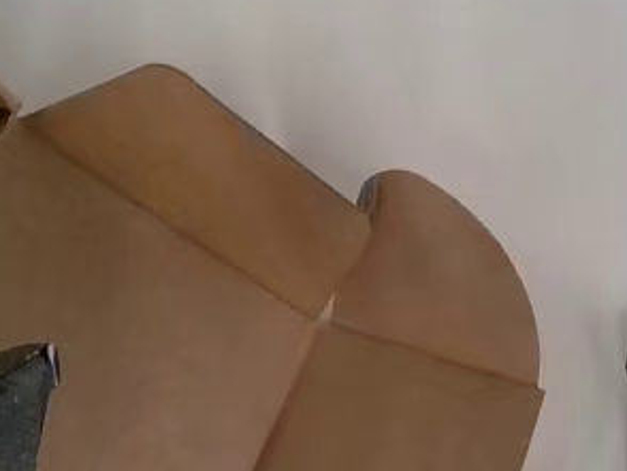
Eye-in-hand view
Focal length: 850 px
Distance of the spot at pixel (282, 20) from camera < 100 mm?
[A] Yes [B] No
[B]
Looking at this photo, what's the depth of the spot at pixel (291, 86)?
[A] 375 mm [B] 253 mm
[B]
Which of the spot at pixel (361, 239) and the spot at pixel (222, 15) is at the front, depth-wise?
[A] the spot at pixel (222, 15) [B] the spot at pixel (361, 239)
[B]
distance from camera to the spot at pixel (227, 199)?
[A] 207 mm [B] 70 mm [C] 356 mm [D] 120 mm
[A]
The spot at pixel (495, 199) is how far from the camera?
[A] 118 mm [B] 169 mm [C] 242 mm
[C]
Checking: how far is the spot at pixel (534, 156) from my camera right now?
[A] 135 mm [B] 250 mm
[B]
Tell me the distance between the spot at pixel (291, 86) and the spot at pixel (534, 156).
[A] 74 mm [B] 47 mm
[A]
